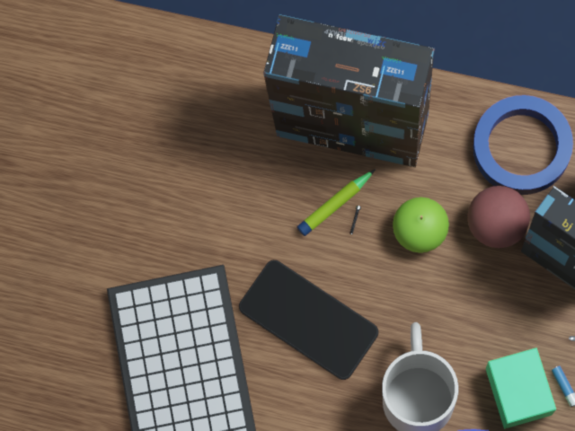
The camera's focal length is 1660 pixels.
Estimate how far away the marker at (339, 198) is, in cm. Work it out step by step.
True size ≈ 10.9 cm
Endpoints: (300, 232), (375, 169)
Size in pixels = √((375 − 300)² + (232 − 169)²) = 98 px
Distance from the camera = focal length × true size ÷ size in pixels = 1660 × 10.9 ÷ 98 = 184.6 cm
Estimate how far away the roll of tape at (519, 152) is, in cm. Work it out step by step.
True size ≈ 10.5 cm
Endpoints: (509, 187), (537, 98)
Size in pixels = √((537 − 509)² + (187 − 98)²) = 93 px
Distance from the camera = focal length × true size ÷ size in pixels = 1660 × 10.5 ÷ 93 = 187.4 cm
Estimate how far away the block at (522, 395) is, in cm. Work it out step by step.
True size ≈ 7.0 cm
Endpoints: (510, 355), (530, 420)
Size in pixels = √((530 − 510)² + (420 − 355)²) = 68 px
Distance from the camera = focal length × true size ÷ size in pixels = 1660 × 7.0 ÷ 68 = 170.9 cm
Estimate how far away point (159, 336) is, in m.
1.790
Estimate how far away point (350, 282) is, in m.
1.807
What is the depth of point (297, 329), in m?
1.789
